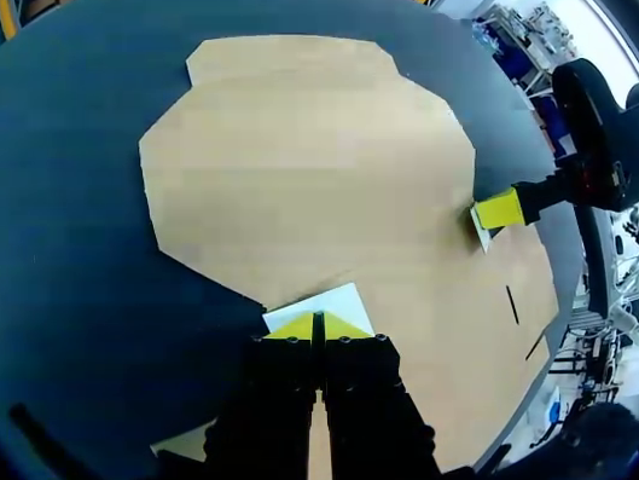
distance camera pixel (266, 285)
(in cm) That's 11.5 cm.
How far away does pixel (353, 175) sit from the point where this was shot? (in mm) Roughly 146 mm from the viewpoint.
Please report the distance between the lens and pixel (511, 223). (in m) Its depth is about 0.139 m.
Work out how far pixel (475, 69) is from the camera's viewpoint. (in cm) 30.0 cm or so.
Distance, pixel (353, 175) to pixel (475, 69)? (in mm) Approximately 380 mm.
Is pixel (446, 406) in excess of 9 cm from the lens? yes
